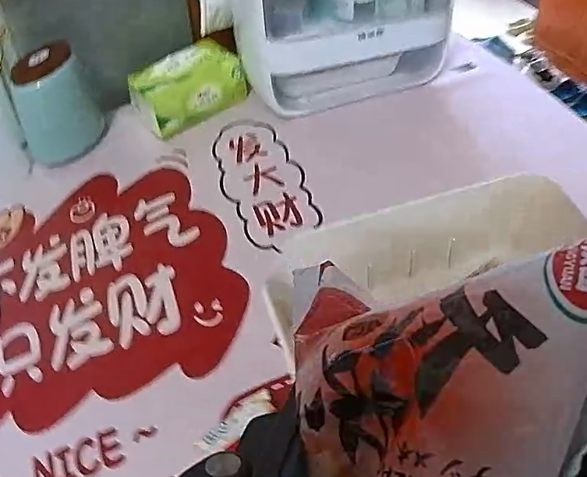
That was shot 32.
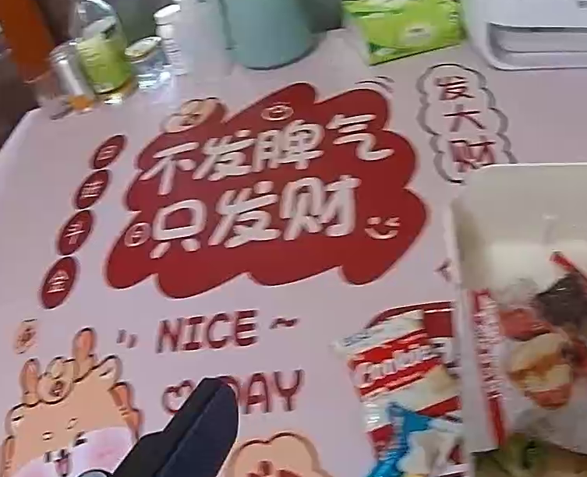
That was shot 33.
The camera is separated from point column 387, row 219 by 41 cm.
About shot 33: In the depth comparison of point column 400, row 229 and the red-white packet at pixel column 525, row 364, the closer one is the red-white packet at pixel column 525, row 364.
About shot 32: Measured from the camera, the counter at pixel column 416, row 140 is 53 cm away.
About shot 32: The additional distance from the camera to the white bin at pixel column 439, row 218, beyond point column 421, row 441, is 29 cm.
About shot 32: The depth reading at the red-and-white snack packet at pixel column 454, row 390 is 7 cm.
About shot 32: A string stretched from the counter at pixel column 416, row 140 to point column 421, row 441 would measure 49 cm.
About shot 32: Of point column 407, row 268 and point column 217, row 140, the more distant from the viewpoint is point column 217, row 140.
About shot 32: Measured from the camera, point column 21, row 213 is 53 cm away.
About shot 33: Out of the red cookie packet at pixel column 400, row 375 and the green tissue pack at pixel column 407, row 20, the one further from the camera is the green tissue pack.
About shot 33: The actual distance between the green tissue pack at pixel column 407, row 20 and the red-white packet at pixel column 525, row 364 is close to 46 cm.
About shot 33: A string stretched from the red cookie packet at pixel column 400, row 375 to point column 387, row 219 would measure 15 cm.
